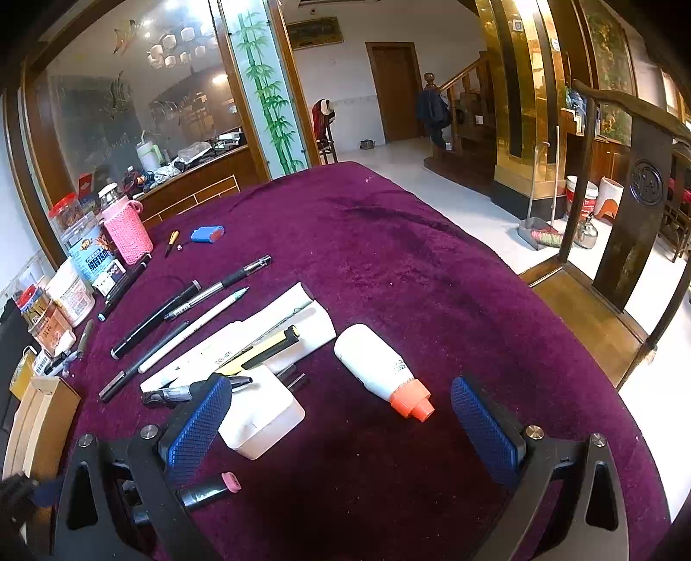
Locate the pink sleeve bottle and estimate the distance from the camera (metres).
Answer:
(128, 235), 0.409 metres

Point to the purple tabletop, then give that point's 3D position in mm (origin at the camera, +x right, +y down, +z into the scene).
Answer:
(410, 259), at (68, -37, 250)

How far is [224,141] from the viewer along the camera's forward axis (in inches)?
37.84

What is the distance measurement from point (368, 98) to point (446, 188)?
2779 mm

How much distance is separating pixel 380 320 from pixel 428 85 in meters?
3.306

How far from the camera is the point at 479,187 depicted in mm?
2030

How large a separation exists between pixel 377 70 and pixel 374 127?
112.7 centimetres

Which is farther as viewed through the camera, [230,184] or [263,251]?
[230,184]

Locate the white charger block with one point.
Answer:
[264, 421]

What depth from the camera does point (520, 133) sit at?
1.262 metres

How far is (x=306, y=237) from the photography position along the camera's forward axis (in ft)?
1.097

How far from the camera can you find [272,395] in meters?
0.144

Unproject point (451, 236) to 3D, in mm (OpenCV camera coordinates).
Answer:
(115, -64, 257)

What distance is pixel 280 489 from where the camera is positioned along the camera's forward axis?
0.392 feet

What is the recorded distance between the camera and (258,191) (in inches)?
22.24

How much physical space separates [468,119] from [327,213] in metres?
3.293

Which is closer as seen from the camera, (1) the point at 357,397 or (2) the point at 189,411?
(2) the point at 189,411

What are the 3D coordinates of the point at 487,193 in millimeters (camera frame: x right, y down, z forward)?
(1278, -911, 1939)

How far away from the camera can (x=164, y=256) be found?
423mm

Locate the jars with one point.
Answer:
[93, 259]

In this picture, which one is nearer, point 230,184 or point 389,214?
point 389,214
